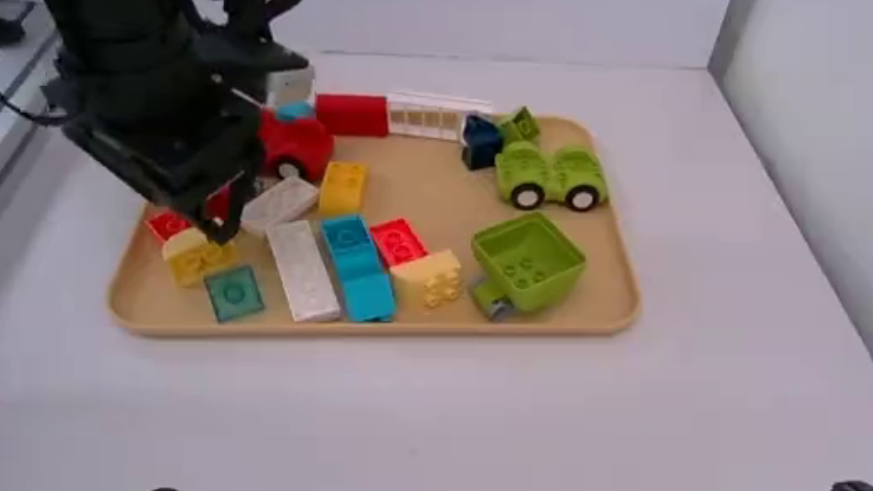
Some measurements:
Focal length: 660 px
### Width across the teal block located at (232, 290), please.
1.3 in

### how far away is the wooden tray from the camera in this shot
23.0 in

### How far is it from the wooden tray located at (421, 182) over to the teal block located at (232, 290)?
7.6 in

